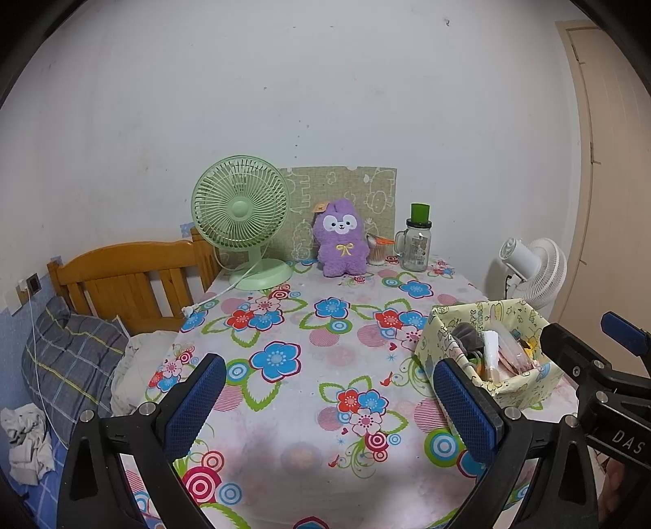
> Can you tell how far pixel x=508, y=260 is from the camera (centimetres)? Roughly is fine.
I'd estimate 70 cm.
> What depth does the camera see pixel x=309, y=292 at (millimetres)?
Approximately 591 mm.
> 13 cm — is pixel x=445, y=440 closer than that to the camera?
no
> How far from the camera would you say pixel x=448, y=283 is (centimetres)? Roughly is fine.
About 61 cm from the camera.
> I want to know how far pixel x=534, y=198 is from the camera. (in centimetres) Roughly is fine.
Roughly 75 cm.
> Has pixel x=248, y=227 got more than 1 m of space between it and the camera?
no
